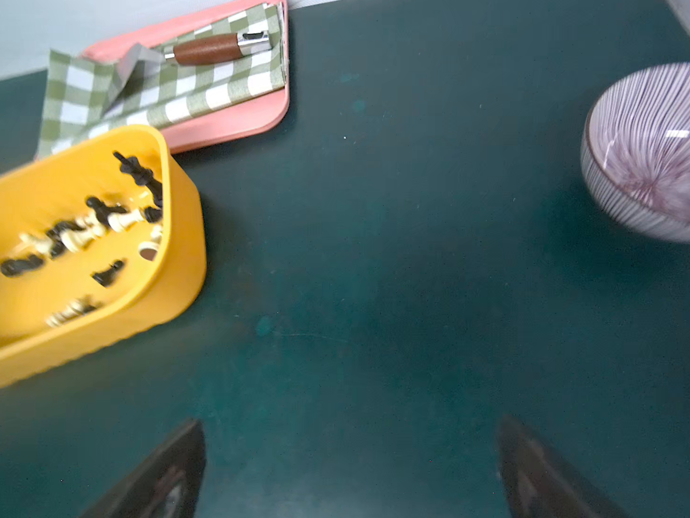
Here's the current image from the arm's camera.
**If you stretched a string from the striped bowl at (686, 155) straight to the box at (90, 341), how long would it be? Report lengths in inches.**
18

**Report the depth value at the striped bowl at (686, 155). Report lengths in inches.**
9

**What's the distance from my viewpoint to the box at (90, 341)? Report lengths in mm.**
247

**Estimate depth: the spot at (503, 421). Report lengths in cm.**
20

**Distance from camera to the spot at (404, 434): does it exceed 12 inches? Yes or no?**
No.

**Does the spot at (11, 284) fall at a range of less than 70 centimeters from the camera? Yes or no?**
Yes.

